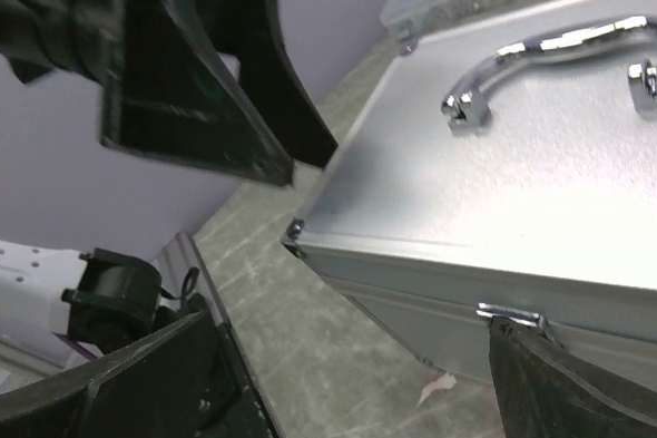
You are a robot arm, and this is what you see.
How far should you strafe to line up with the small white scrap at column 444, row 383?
Right: 6.1 centimeters
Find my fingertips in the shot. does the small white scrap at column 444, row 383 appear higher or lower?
Lower
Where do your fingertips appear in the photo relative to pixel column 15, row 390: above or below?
Above
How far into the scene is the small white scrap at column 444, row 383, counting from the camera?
34.0 centimeters
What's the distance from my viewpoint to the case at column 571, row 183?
16.7 centimeters
